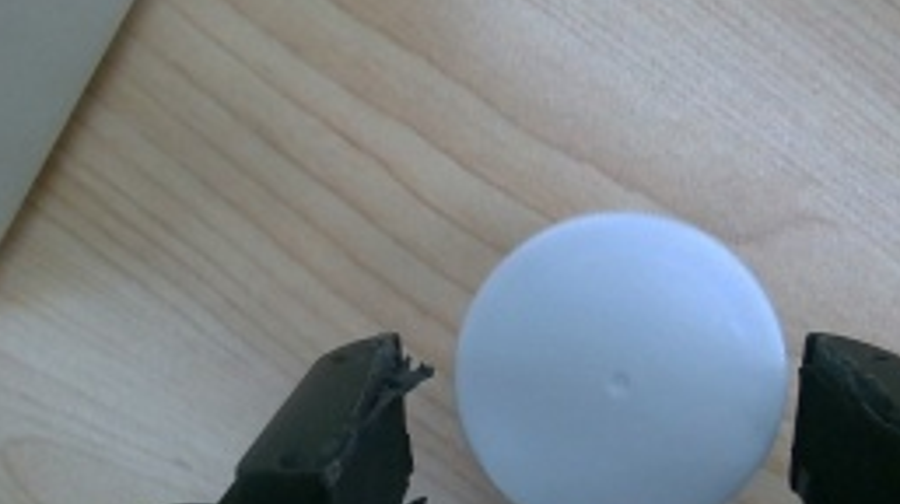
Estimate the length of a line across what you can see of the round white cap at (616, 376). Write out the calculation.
Physical span ≈ 4.1 cm
Edge pixels: (457, 376), (786, 376)
Span in the image = 786 − 457 = 329 px
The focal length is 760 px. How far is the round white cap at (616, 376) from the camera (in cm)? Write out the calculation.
Depth = focal length × physical span ÷ span in the image = 760 × 4.1 ÷ 329 = 9.5 cm
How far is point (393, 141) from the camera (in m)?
0.140
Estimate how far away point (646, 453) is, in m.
0.115
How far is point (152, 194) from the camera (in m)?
0.144
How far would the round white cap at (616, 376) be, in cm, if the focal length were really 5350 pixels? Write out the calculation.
Depth = focal length × physical span ÷ span in the image = 5350 × 4.1 ÷ 329 = 66.7 cm
